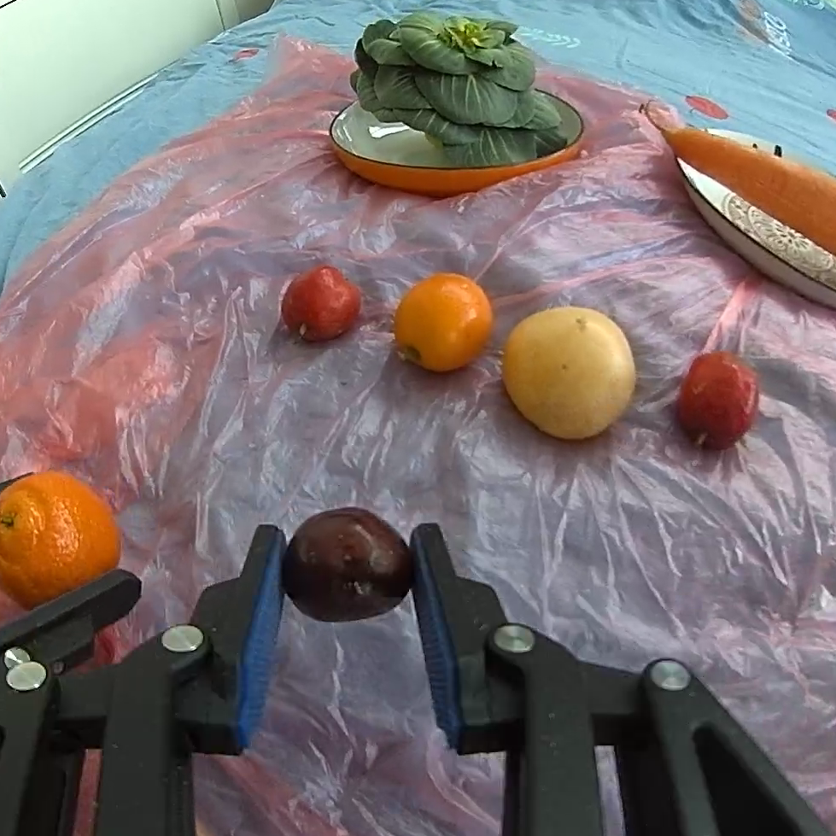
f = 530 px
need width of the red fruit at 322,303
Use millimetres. About 36 millimetres.
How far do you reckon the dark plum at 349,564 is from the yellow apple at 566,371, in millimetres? About 110 millimetres.
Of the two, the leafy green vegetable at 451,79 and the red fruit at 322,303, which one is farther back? The leafy green vegetable.
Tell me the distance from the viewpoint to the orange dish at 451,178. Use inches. About 10.5 inches.
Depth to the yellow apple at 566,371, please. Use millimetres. About 171 millimetres.
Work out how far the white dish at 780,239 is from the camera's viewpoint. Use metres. About 0.207 metres.
